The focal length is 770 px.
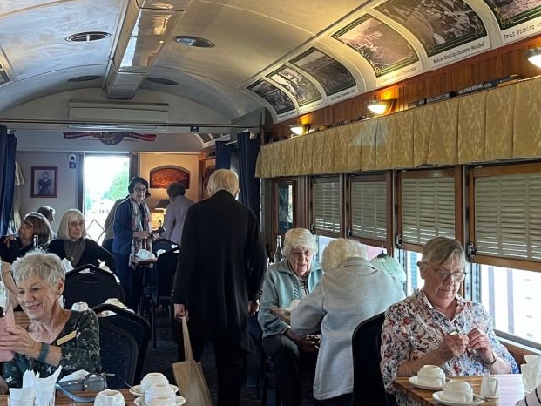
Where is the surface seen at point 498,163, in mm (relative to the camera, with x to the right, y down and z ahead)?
(1594, -284, 5471)

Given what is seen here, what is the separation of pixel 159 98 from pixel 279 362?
27.9ft

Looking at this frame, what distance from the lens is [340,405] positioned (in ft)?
13.8

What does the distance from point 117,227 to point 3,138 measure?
3.82 metres

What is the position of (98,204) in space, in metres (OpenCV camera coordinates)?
(-3.47, 0.02, 15.30)

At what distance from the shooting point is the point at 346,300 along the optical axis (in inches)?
164

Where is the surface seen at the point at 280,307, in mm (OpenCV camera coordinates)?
(62, 731, 5508)

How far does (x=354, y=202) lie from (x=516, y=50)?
11.6ft

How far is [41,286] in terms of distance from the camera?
10.4 feet

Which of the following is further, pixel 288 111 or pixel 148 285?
pixel 288 111

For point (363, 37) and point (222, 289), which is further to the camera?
point (363, 37)

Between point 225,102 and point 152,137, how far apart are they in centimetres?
275

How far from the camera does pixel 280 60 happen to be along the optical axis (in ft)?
28.7

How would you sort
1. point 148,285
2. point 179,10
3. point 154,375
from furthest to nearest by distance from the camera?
point 148,285 → point 179,10 → point 154,375

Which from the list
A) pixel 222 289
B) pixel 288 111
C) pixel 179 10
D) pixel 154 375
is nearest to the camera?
pixel 154 375

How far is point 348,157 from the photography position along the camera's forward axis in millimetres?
7933

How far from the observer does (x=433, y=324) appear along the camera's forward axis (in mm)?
3606

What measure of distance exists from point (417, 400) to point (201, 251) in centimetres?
196

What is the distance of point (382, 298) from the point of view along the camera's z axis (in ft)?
13.9

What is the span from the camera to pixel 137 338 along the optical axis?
3666 mm

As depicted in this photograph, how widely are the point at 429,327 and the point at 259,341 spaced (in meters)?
2.69

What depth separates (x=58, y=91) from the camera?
12249 millimetres

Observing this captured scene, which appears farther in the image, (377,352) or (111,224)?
(111,224)
